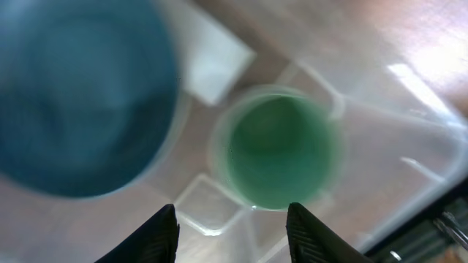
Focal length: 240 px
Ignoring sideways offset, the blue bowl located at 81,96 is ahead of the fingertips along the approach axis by 16.3 cm.
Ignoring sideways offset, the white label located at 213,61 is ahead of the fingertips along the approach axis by 18.4 cm.
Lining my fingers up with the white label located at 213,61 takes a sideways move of 2.1 cm left.
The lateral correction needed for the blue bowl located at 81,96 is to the left.
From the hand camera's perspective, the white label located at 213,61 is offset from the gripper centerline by 2.9 cm up.
